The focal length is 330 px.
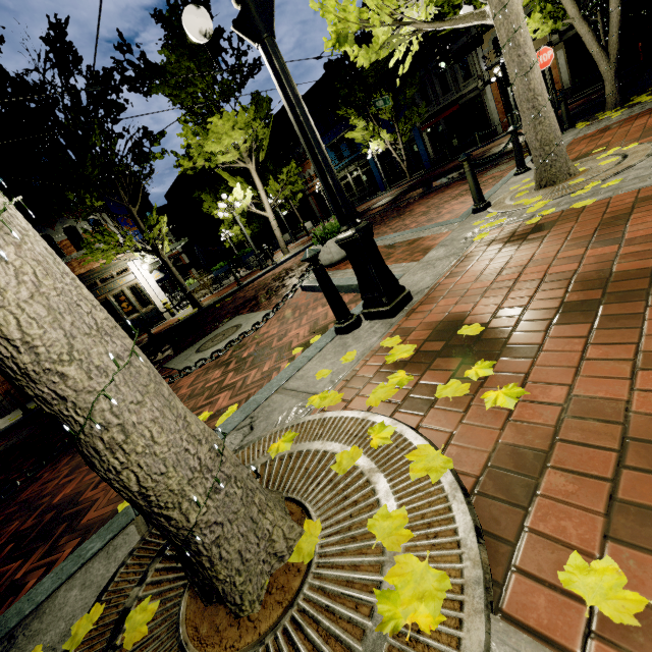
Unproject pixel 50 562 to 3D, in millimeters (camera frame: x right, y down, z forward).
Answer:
(-2029, 1744, 2400)

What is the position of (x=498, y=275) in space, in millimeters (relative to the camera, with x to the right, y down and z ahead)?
(1488, -434, 2809)

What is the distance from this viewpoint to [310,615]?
42.9 inches

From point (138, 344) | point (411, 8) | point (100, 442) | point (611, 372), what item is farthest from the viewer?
point (138, 344)

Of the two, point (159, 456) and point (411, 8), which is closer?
point (159, 456)

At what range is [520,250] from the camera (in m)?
3.05

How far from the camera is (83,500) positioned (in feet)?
10.0

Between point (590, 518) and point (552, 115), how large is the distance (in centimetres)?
488

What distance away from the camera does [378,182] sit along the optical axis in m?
31.2

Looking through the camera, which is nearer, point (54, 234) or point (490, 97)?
point (54, 234)

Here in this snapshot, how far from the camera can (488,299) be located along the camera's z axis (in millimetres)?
2506

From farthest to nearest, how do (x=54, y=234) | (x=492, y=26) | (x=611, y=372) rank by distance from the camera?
1. (x=492, y=26)
2. (x=54, y=234)
3. (x=611, y=372)

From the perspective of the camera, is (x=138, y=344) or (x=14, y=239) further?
(x=138, y=344)

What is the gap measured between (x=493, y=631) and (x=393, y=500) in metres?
0.50

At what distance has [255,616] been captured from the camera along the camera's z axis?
117 centimetres

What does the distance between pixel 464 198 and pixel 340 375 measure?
6.88 metres

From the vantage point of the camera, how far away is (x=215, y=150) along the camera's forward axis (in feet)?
44.6

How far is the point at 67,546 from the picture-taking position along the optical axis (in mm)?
2480

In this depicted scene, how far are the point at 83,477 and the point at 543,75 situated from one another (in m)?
29.0

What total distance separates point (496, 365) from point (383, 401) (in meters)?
0.67

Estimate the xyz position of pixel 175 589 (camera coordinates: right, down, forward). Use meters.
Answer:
(-0.67, 1.17, 1.45)

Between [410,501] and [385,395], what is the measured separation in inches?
29.1

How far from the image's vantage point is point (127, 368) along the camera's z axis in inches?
42.3
